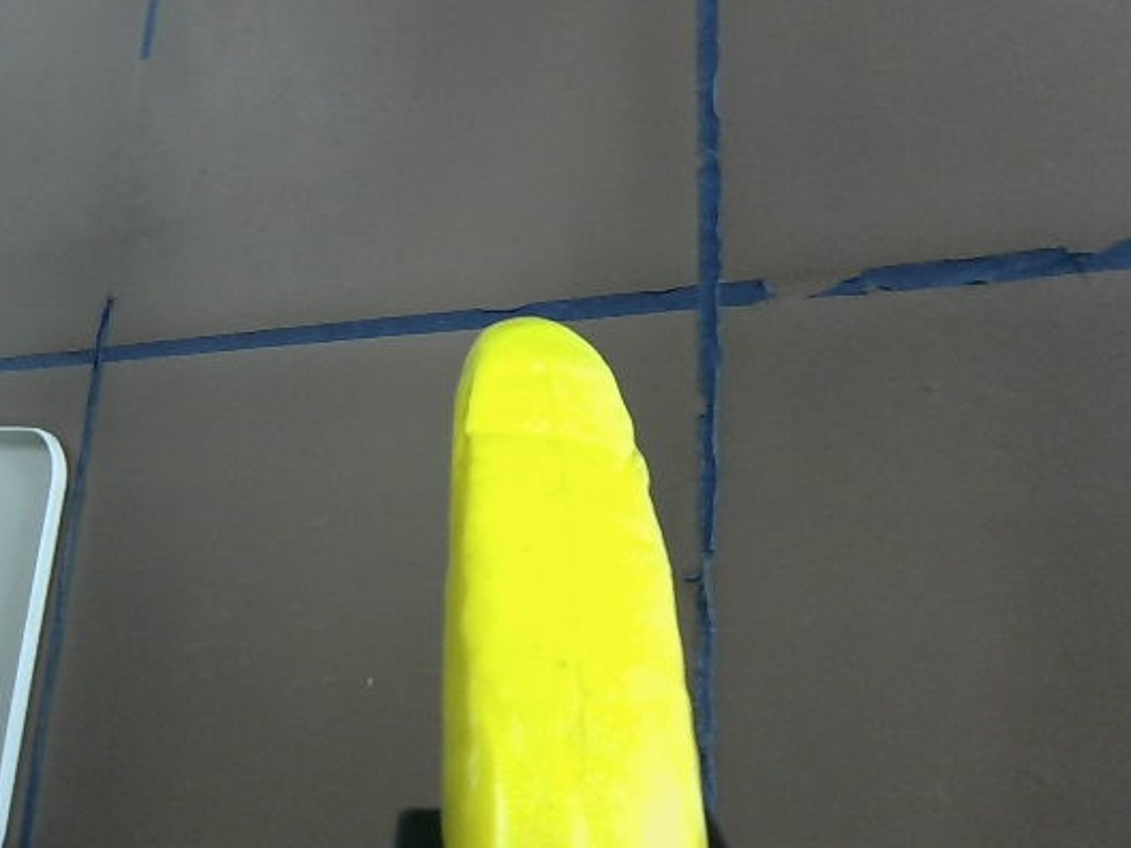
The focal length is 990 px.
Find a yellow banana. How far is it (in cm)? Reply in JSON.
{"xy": [568, 724], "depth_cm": 12.0}
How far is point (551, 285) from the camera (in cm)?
44.8
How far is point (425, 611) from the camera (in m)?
0.446
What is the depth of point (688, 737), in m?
0.125
